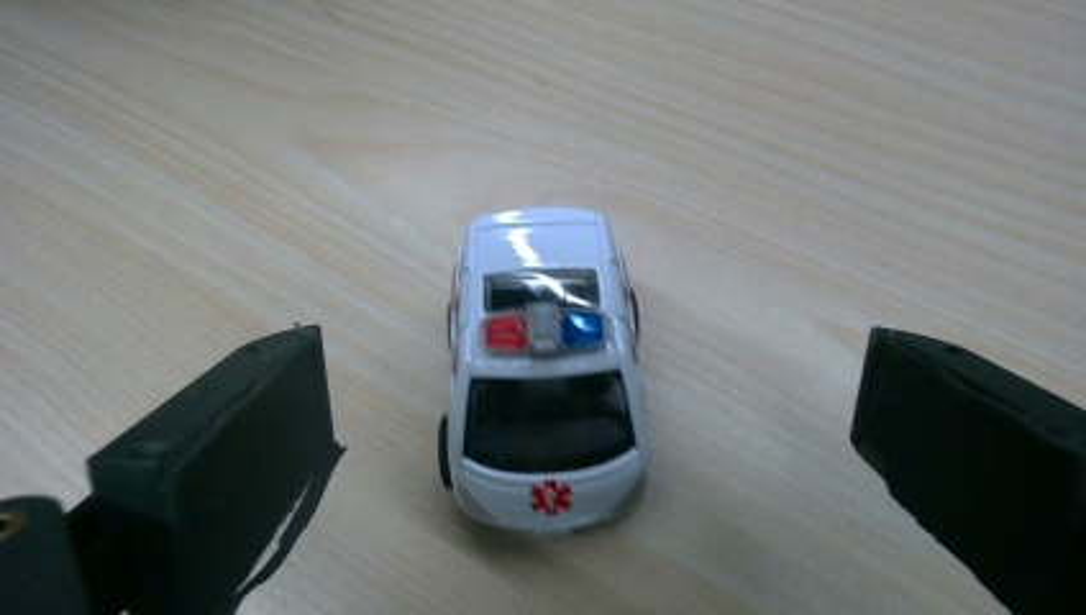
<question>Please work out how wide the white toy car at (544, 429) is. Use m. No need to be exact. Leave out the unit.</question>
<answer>0.03</answer>
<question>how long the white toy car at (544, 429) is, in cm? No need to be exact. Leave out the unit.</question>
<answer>6</answer>
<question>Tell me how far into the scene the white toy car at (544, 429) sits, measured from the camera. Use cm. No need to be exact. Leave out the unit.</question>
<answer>10</answer>
